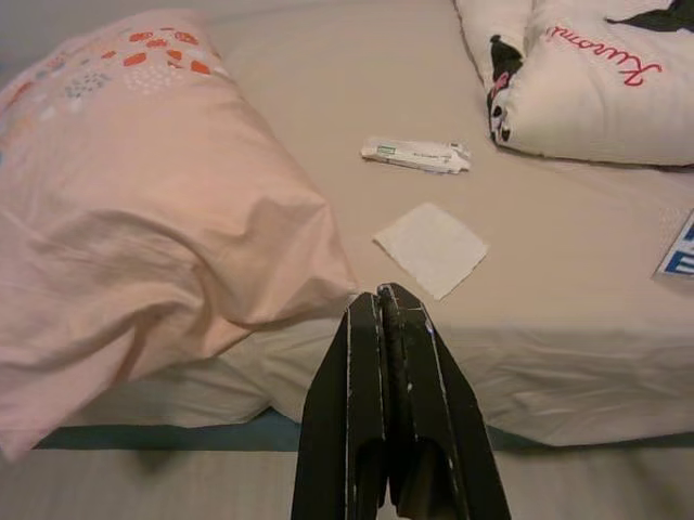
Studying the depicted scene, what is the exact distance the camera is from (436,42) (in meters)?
0.840

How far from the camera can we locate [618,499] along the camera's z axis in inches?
31.76

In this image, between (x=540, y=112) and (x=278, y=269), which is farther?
(x=540, y=112)

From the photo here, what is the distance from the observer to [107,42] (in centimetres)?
62.3

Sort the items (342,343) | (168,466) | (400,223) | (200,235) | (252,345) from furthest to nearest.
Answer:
(168,466), (400,223), (252,345), (200,235), (342,343)

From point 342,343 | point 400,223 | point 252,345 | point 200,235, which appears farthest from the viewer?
point 400,223

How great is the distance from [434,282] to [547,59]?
34.9cm

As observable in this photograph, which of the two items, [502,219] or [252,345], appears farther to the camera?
[502,219]

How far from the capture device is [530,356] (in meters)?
0.478

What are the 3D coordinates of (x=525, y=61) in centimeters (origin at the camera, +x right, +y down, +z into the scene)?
(24.1, -28.5, 62.6)

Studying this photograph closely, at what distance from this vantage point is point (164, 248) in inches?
16.65

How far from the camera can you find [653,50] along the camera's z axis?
0.573 meters

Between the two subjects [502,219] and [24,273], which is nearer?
[24,273]

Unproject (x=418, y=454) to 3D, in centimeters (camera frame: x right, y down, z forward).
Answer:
(1.0, 2.9, 6.7)

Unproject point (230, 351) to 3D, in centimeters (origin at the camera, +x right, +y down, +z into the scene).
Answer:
(-13.6, 9.8, 49.3)

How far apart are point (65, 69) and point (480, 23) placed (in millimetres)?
655

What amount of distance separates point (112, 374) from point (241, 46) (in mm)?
694

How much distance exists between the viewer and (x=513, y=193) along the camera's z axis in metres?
0.579

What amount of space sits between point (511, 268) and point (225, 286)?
1.032 feet

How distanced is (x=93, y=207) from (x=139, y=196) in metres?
0.043

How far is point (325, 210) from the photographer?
1.451ft

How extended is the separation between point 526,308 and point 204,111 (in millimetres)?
414

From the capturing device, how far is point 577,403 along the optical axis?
543mm
